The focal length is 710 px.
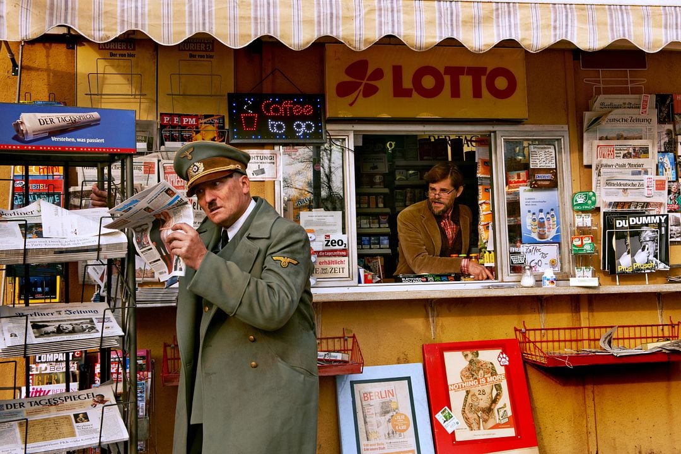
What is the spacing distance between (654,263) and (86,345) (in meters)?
4.35

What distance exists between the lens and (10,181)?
4.82 meters

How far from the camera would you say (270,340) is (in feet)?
9.90

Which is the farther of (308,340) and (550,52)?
(550,52)

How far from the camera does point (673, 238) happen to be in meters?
5.68

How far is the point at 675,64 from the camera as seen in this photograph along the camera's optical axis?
587 centimetres

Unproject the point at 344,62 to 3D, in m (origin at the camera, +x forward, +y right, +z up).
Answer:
(5.30, 0.03, 1.23)

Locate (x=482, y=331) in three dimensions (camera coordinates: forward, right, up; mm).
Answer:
(5410, 1079, -795)

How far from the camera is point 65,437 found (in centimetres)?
322

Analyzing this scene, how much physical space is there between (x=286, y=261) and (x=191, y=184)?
1.78ft

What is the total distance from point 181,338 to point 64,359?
189cm

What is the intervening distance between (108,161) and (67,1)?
0.93 metres

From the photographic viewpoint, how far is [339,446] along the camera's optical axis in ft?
16.7

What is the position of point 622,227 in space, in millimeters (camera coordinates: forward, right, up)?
(5586, 2215, -2)

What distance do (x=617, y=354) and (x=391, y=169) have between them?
2213mm

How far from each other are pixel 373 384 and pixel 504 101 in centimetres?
238

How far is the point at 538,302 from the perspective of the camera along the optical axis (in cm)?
546

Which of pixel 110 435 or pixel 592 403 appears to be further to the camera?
pixel 592 403

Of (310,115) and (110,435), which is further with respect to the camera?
(310,115)

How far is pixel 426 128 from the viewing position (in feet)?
18.1

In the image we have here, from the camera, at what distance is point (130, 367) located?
344 cm
